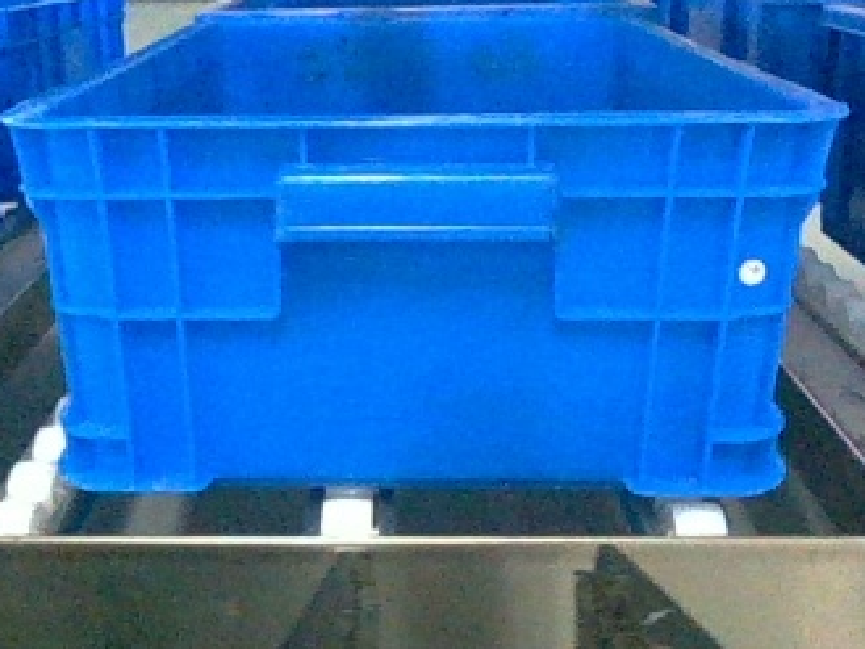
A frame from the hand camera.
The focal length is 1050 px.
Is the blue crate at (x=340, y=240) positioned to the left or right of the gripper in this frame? Left.
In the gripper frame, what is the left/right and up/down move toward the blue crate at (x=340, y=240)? Left 2.2 centimetres and down 8.9 centimetres.
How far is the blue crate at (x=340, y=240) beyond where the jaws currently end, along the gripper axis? 28.2 centimetres.
